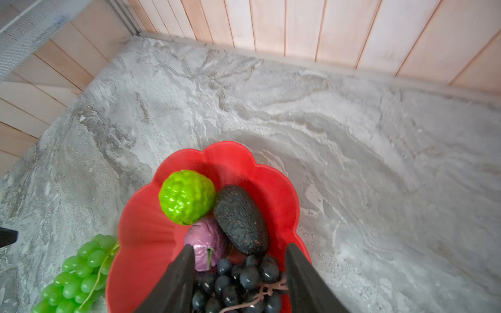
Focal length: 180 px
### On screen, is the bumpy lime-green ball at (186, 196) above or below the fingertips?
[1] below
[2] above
2

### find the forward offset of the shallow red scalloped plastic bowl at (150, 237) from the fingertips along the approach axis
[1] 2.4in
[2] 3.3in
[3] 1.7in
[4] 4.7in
4

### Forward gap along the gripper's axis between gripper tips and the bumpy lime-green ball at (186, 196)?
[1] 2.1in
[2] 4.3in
2

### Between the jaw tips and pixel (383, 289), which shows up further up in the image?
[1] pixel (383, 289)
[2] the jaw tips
2

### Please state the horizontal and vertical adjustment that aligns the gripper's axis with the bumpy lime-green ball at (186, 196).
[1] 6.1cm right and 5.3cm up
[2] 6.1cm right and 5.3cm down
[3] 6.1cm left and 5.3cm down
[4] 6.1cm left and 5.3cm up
3

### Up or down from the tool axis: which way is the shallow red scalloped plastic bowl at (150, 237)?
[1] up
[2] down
2

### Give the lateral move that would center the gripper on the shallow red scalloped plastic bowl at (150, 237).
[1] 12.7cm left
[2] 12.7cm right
1

